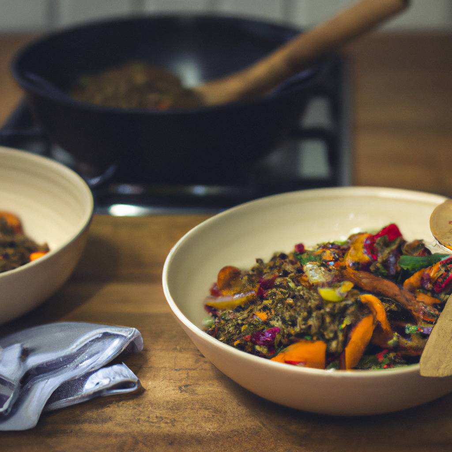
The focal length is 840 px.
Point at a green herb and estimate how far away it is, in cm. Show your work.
Position in the image: (419, 261)
Endpoints: (398, 265), (450, 256)
Span in the image = √((450 − 398)² + (265 − 256)²) = 53 px
Actual span ≈ 3.6 cm
Distance = focal length × actual span ÷ span in the image = 840 × 3.6 ÷ 53 = 57.1 cm
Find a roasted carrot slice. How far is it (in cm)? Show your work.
Position in the image: (388, 291)
Endpoints: (344, 269), (437, 314)
Span in the image = √((437 − 344)² + (314 − 269)²) = 103 px
Actual span ≈ 6.8 cm
Distance = focal length × actual span ÷ span in the image = 840 × 6.8 ÷ 103 = 55.5 cm
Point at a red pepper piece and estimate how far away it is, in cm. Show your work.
Position in the image: (372, 239)
Endpoints: (365, 251), (397, 226)
Span in the image = √((397 − 365)² + (251 − 226)²) = 41 px
Actual span ≈ 2.9 cm
Distance = focal length × actual span ÷ span in the image = 840 × 2.9 ÷ 41 = 59.4 cm
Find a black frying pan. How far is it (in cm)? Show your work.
Position in the image: (163, 129)
Endpoints: (18, 82), (305, 102)
Span in the image = √((305 − 18)² + (102 − 82)²) = 288 px
Actual span ≈ 26.7 cm
Distance = focal length × actual span ÷ span in the image = 840 × 26.7 ÷ 288 = 77.9 cm
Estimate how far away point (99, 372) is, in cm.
55.9
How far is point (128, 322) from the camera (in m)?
0.629
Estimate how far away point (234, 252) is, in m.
0.653
